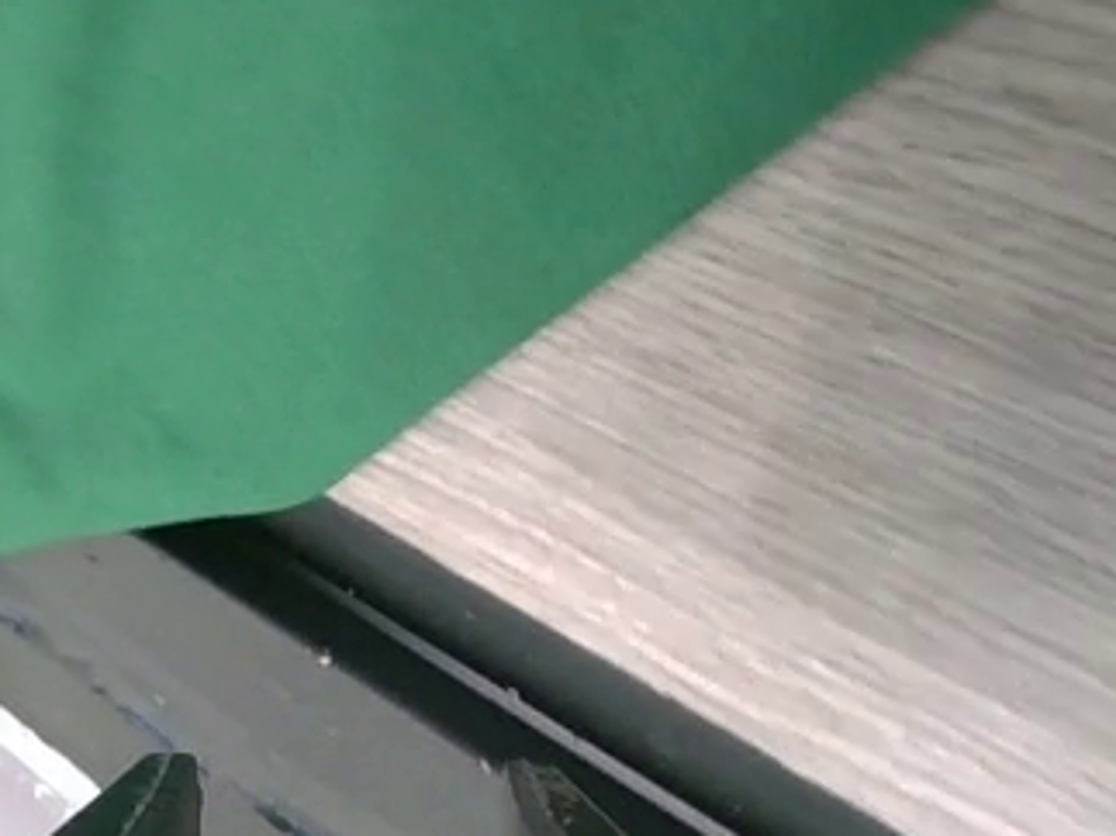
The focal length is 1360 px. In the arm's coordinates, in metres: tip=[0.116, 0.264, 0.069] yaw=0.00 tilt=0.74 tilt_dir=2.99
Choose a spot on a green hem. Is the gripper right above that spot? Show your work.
Green hem: pixel (298, 101)
Going straight down, the gripper lands at: (640, 533)
Offset right in the picture ~ -0.051 m
Offset up in the picture ~ 0.046 m
Picture right, in the arm's axes = (cos(yaw), sin(yaw)) = (cos(0.00), sin(0.00)) = (1.000, 0.000)
Picture up, in the arm's axes = (-sin(yaw), cos(yaw)) = (0.000, 1.000)
Move = offset right * picture right + offset up * picture up = -0.051 * (1.000, 0.000) + 0.046 * (0.000, 1.000) = (-0.051, 0.046) m
New position = tip + move = (0.116, 0.264) + (-0.051, 0.046) = (0.065, 0.310) m
Length of the move = sqrt((-0.051)**2 + 0.046**2) = 0.069 m
Lined up (within 0.02 m)? 0.069 >= 0.02, so no
